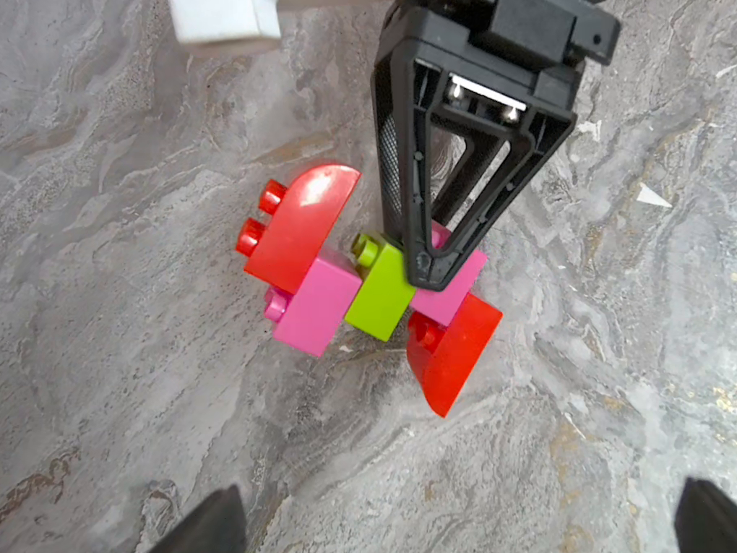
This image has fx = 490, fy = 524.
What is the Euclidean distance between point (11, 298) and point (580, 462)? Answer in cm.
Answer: 33.5 centimetres
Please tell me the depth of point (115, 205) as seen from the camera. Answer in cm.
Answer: 32.5 centimetres
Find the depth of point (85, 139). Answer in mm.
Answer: 336 millimetres
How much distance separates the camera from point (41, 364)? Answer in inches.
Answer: 12.7 inches
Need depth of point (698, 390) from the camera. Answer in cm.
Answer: 22.3 centimetres
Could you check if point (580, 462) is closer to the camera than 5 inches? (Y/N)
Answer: N
